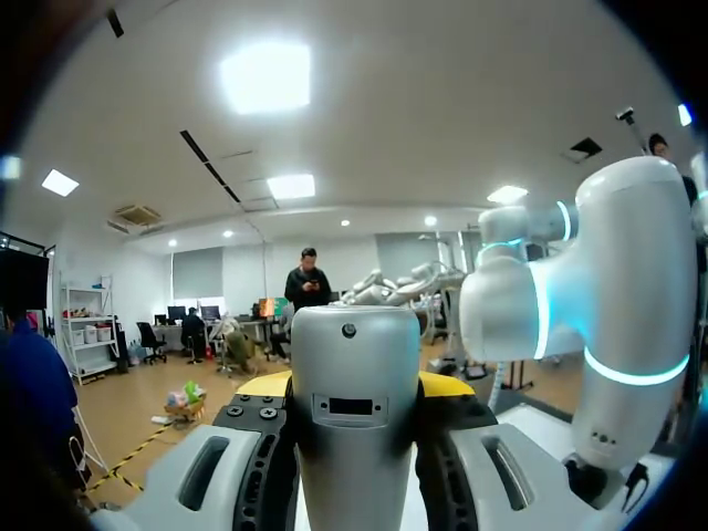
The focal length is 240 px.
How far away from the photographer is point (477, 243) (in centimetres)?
483.7

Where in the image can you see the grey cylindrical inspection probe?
(354, 422)

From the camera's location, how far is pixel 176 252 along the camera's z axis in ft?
14.124

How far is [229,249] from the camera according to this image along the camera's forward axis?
4476mm

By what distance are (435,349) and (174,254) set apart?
602.8 cm

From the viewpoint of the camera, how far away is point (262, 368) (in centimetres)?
344.2

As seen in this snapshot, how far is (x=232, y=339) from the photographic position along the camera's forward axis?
2958 millimetres

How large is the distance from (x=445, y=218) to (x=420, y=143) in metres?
2.663

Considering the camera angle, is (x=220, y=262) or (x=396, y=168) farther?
(x=220, y=262)

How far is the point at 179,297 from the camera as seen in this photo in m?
4.170

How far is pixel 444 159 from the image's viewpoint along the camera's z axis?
254.6 centimetres

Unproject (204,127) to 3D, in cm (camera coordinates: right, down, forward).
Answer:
(-135.8, -127.8, 140.6)

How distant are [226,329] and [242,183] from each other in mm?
2329

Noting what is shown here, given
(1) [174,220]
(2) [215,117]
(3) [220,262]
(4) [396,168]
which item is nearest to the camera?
(2) [215,117]

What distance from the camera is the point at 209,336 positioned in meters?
3.390

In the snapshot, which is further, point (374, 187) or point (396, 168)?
point (374, 187)

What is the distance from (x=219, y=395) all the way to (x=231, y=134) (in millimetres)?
2888

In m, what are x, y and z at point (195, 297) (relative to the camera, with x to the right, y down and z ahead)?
(-3.630, 0.508, 4.237)
